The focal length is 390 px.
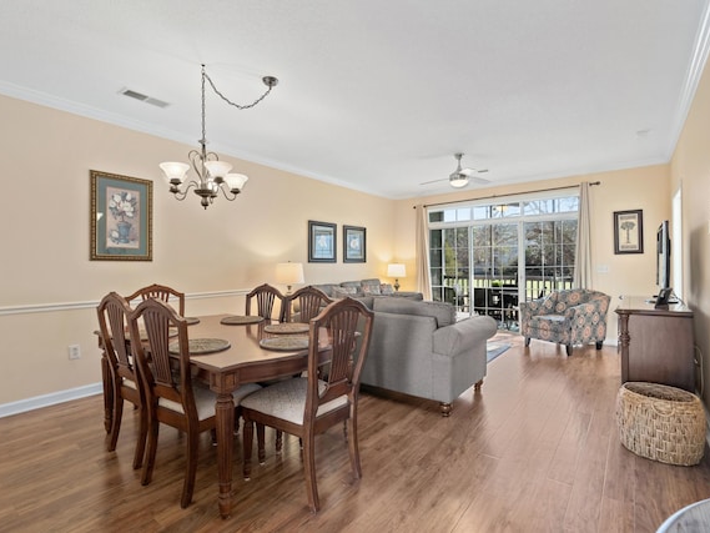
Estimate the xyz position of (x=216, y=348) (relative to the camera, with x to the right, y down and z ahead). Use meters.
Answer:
(-0.78, 0.46, 2.16)

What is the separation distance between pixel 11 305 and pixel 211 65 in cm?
254

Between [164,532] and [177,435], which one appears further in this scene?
[177,435]

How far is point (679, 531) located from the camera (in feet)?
2.48

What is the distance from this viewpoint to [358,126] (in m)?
4.11

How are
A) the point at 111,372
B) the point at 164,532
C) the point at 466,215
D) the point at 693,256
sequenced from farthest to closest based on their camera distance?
1. the point at 466,215
2. the point at 693,256
3. the point at 111,372
4. the point at 164,532

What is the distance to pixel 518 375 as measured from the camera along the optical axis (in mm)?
4292

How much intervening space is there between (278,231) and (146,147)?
1975mm

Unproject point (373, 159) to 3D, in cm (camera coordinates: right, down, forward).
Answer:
(26, -149, 535)

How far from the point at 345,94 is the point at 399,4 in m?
1.17

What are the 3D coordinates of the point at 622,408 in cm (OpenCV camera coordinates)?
(178, 95, 261)

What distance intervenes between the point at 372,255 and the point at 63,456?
5724 mm

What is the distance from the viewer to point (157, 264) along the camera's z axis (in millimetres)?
4098

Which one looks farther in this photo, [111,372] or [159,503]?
[111,372]

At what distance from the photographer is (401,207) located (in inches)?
320

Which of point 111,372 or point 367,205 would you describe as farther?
point 367,205

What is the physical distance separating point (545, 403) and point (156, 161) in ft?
14.8

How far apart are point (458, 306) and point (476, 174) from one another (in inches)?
102

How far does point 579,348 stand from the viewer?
5537 millimetres

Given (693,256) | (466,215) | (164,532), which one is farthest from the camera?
(466,215)

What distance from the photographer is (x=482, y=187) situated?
23.0ft

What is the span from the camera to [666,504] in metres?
1.99

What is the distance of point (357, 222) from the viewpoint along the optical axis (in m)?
7.11
